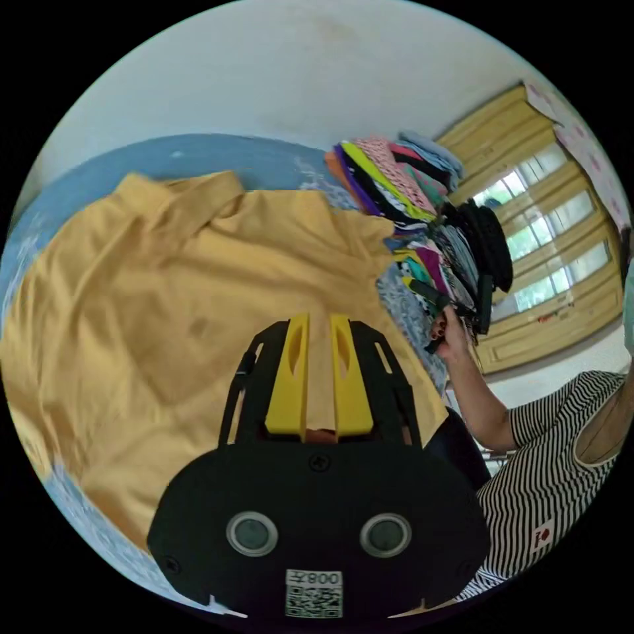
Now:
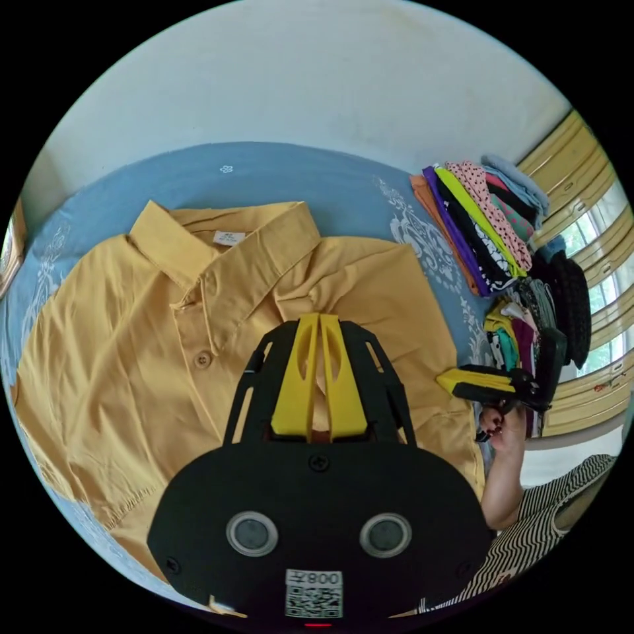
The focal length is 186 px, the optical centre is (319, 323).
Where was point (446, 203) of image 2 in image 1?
[351, 170]
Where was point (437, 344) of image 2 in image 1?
[337, 257]
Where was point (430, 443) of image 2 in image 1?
hidden
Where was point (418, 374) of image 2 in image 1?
[320, 272]
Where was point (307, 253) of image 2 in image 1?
[231, 197]
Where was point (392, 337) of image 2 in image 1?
[294, 246]
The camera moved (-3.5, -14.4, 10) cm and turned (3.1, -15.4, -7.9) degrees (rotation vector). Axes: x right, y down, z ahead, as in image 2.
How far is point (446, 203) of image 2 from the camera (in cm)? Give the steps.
In image 1: (351, 170)
Lens distortion: too large to triangulate
Depth ≈ 37.8 cm
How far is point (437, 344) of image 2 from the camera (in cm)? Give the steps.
In image 1: (337, 257)
Lens distortion: too large to triangulate
Depth ≈ 26.9 cm
